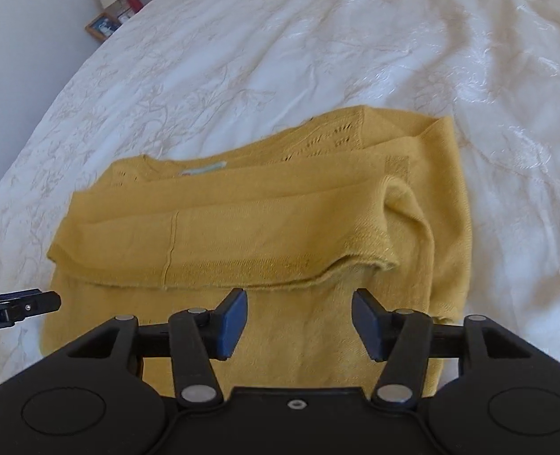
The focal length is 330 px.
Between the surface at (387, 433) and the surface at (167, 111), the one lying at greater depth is the surface at (167, 111).
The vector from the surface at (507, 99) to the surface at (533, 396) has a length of 253mm.
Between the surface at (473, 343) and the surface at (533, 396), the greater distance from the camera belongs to the surface at (473, 343).
